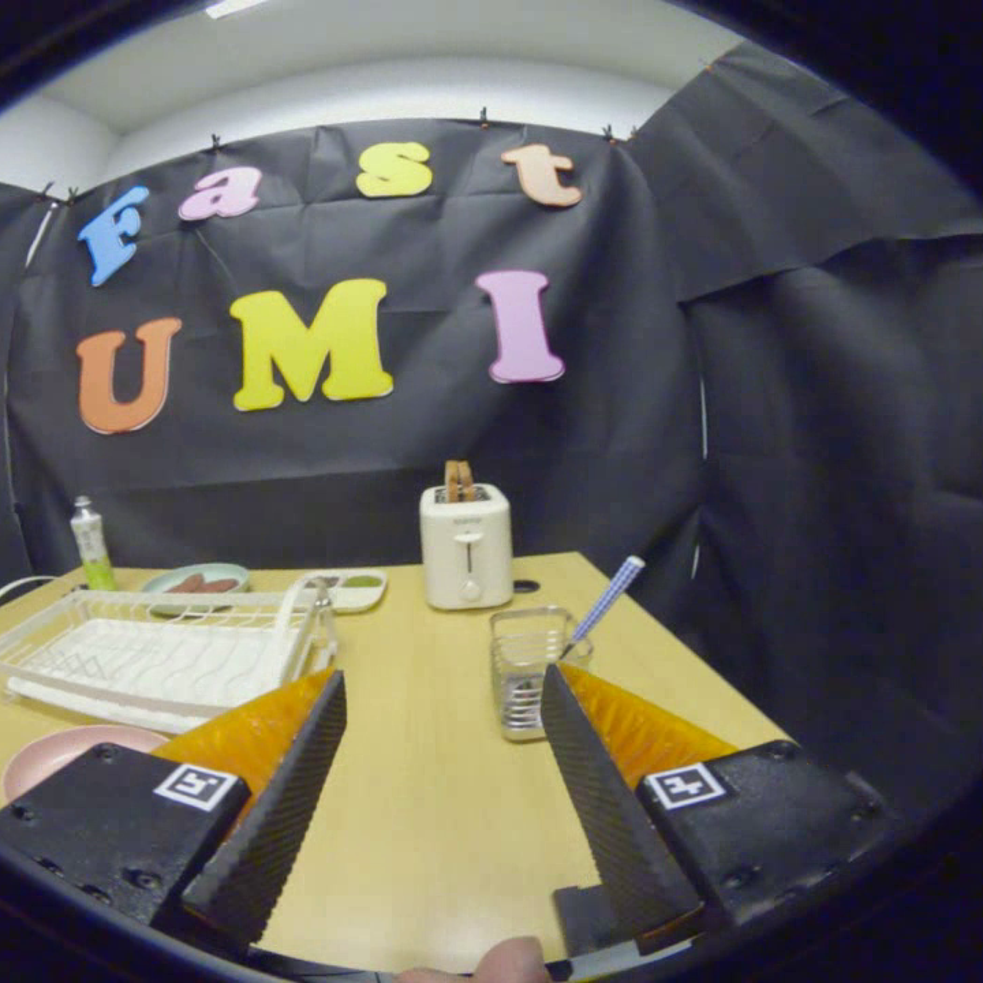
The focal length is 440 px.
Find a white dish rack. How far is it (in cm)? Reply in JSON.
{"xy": [146, 660], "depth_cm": 40.8}
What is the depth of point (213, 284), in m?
0.790
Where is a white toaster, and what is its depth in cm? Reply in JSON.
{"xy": [468, 548], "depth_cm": 58.9}
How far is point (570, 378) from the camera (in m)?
0.924
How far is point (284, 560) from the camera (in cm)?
92.2
